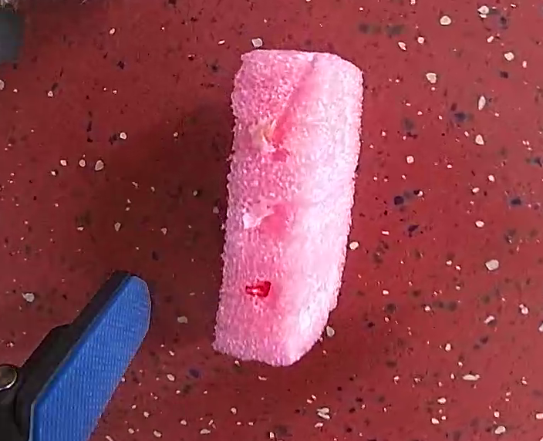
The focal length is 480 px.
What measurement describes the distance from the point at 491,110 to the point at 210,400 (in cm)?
13.7

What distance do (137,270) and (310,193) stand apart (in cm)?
8.7

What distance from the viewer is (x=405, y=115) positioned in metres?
0.13

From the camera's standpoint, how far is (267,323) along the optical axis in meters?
0.11

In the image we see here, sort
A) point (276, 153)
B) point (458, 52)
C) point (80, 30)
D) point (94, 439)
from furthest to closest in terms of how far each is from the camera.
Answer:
point (94, 439)
point (80, 30)
point (458, 52)
point (276, 153)

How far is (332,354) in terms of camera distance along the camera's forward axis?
0.489 feet

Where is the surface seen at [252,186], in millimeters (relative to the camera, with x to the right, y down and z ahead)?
(-4, -7, 101)

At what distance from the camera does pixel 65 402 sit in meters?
0.08

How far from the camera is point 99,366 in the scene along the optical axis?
9.7 centimetres

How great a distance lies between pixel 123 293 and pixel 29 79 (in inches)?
3.99

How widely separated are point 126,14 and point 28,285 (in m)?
0.12

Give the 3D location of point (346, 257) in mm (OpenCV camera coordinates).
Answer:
(22, 11, 141)

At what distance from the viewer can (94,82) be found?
15.2cm

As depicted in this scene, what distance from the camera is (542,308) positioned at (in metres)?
0.13

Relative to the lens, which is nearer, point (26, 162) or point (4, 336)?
point (26, 162)

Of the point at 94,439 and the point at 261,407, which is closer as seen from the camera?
the point at 261,407

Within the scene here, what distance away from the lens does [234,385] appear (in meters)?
0.16

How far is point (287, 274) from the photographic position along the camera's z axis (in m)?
0.10

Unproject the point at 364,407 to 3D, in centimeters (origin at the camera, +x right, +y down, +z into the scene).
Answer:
(2.9, 6.5, 15.1)

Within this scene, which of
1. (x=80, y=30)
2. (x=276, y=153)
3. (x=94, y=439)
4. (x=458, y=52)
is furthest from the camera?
(x=94, y=439)

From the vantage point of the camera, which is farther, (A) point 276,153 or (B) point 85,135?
(B) point 85,135

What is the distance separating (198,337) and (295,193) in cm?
8.3

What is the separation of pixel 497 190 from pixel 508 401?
73 millimetres
